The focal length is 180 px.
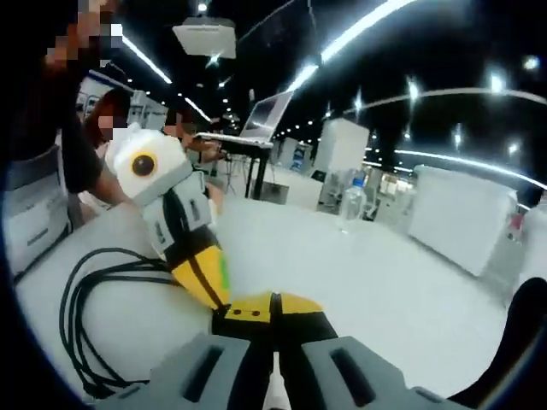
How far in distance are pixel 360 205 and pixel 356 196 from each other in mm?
26

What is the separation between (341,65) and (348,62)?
16.4 cm

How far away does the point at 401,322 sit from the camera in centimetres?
14.4

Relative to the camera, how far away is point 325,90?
3.414 meters

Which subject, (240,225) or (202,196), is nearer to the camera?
(202,196)

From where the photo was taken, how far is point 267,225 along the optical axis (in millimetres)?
361

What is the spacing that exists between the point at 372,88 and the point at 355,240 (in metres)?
3.607

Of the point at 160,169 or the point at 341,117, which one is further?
the point at 341,117

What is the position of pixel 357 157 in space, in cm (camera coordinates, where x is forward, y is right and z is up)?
(469.8, 214.1, 136.6)

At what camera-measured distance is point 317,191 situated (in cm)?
209.0

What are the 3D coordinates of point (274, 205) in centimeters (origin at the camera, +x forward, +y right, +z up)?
(53.9, -2.2, 0.1)

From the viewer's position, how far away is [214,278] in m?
0.127

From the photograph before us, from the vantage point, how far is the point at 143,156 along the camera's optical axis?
0.120 meters

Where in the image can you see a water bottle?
(348, 205)

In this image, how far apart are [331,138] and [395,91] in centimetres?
240.5

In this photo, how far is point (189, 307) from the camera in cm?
12.1

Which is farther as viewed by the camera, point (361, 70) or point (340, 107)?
point (340, 107)

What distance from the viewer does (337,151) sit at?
4.559 meters
